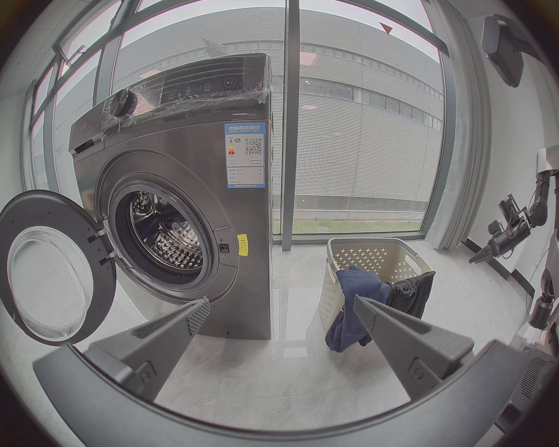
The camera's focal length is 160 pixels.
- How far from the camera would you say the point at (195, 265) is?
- 43.8 centimetres.
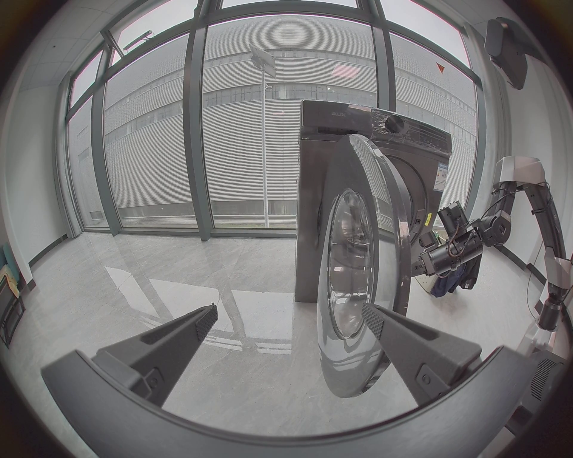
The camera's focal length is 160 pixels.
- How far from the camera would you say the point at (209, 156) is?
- 113.4 centimetres.
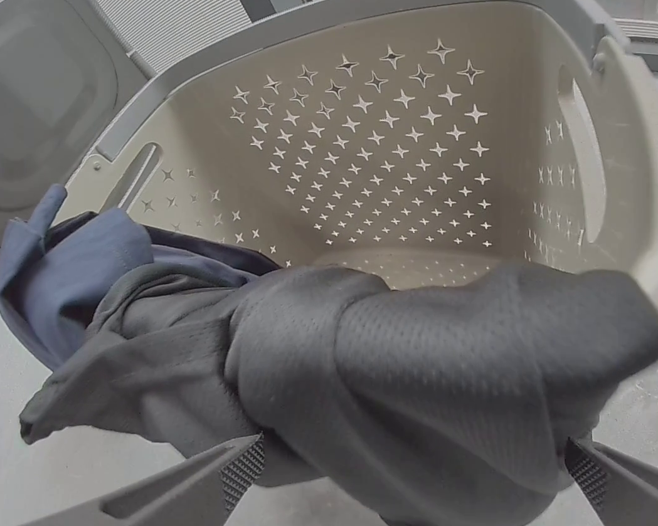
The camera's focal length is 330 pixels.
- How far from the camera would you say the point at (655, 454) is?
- 20.4 centimetres.
